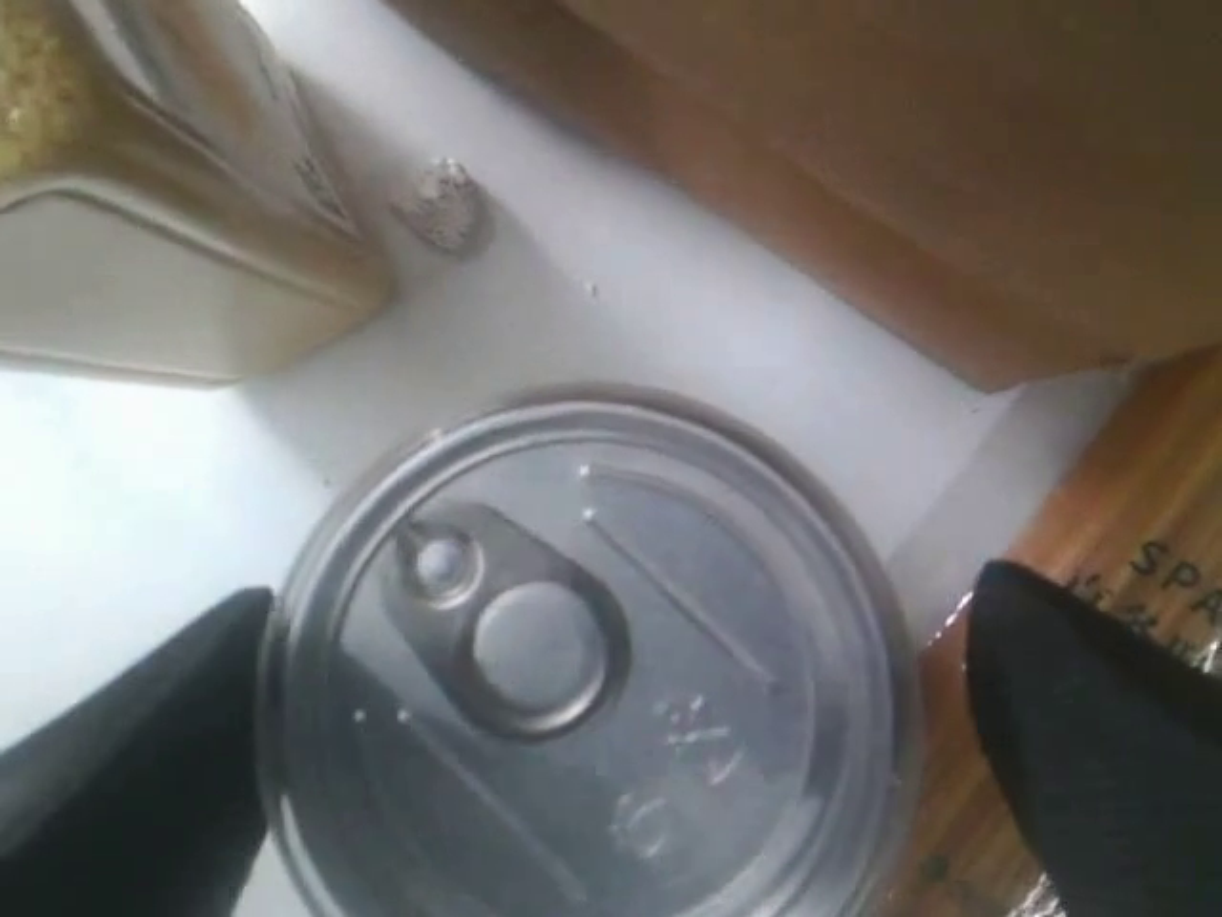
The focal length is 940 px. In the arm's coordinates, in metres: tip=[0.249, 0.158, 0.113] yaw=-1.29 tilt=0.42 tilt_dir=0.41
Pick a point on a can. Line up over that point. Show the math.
Can: pixel (575, 650)
Where the gripper would land: (603, 665)
Error right in the picture ≈ -0.003 m
Error up in the picture ≈ 0.005 m
Picture right, in the arm's axes = (cos(yaw), sin(yaw)) = (cos(-1.29), sin(-1.29)) = (0.277, -0.961)
Picture up, in the arm's axes = (-sin(yaw), cos(yaw)) = (0.961, 0.277)
Move = error right * picture right + error up * picture up = -0.003 * (0.277, -0.961) + 0.005 * (0.961, 0.277) = (0.004, 0.004) m
Goal = tip + move = (0.249, 0.158) + (0.004, 0.004) = (0.253, 0.162) m
Length of the move = sqrt(0.004^2 + 0.004^2) = 0.006 m
Lined up before moving (within 0.02 m)? 0.006 < 0.02, so yes
